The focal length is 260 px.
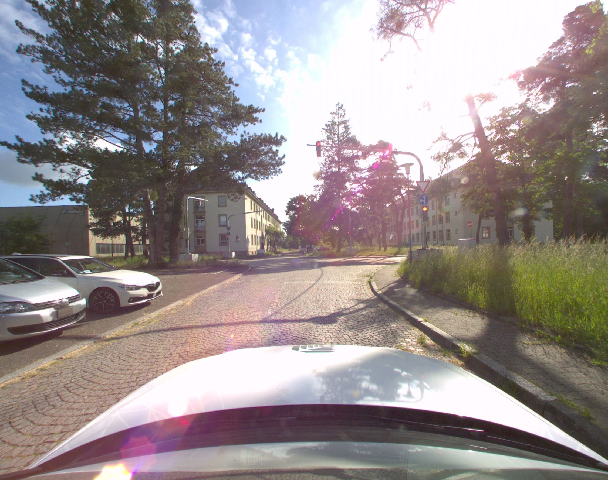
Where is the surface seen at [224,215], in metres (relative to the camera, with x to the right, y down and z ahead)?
(-14.41, -4.44, 47.95)

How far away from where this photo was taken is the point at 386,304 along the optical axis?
6.82 metres

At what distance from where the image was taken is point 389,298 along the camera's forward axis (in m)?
7.20

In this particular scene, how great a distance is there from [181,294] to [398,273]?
9.58 metres

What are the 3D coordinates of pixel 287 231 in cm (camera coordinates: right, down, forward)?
(-343, -186, 5665)

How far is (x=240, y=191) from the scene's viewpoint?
21.3 meters

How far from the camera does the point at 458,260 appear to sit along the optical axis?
8.05 m

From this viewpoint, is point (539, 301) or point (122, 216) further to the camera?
point (122, 216)

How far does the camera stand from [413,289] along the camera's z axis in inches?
322

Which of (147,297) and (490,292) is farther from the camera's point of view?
(147,297)

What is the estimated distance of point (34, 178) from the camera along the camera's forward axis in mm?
13220

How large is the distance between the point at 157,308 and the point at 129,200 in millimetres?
12191

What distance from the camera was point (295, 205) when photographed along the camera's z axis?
56.7 m

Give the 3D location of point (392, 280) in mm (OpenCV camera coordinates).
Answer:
(3620, 1625, 10564)

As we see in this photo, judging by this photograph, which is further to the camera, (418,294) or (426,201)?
(426,201)

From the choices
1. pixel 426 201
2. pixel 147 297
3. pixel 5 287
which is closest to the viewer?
pixel 5 287

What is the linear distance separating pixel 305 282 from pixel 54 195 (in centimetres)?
1643

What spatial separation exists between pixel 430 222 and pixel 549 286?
61.8 metres

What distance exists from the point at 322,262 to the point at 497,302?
2003cm

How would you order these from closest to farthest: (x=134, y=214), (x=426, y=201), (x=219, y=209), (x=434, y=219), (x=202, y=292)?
(x=202, y=292) → (x=426, y=201) → (x=134, y=214) → (x=219, y=209) → (x=434, y=219)

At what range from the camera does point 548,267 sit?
512cm

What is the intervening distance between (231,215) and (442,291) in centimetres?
3513

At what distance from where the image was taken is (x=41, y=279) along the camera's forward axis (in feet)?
17.2
